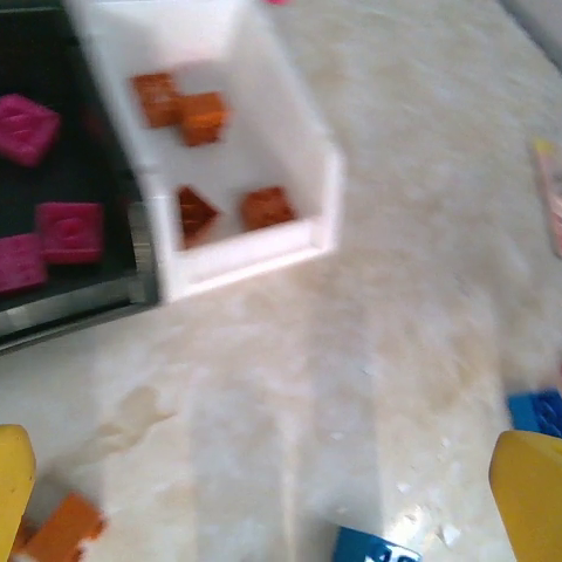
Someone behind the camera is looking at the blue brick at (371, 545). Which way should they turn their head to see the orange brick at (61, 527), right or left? left
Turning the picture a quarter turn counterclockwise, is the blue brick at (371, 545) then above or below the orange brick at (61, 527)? above
